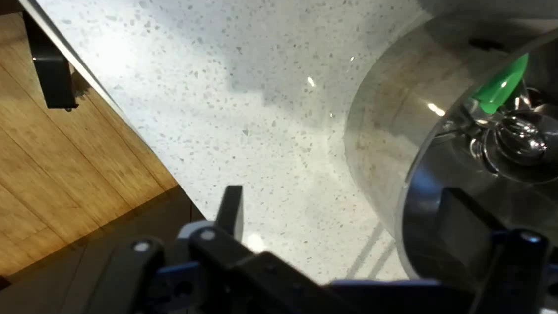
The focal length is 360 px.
Depth-wise, of the surface at (x=554, y=48) and the surface at (x=51, y=214), the nearer is the surface at (x=554, y=48).
Depth-wise, of the surface at (x=249, y=113) and the surface at (x=454, y=43), the nearer is the surface at (x=454, y=43).
Depth-wise, of the surface at (x=377, y=310) and the surface at (x=65, y=182), the nearer is the surface at (x=377, y=310).
The image puts the surface at (x=352, y=123) at a depth of 26.0 cm.
The real-world distance between the surface at (x=377, y=310) and the surface at (x=249, y=113) is approximately 18.8 cm.
